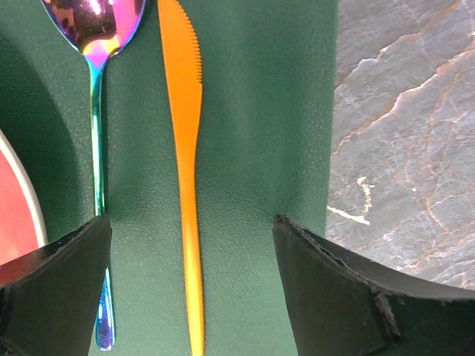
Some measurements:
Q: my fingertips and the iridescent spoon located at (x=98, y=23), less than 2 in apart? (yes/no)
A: no
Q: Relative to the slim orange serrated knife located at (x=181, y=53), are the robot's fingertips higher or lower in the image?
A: lower
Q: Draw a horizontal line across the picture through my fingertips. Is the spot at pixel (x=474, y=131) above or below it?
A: above
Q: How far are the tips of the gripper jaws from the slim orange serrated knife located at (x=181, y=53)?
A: 2.8 in
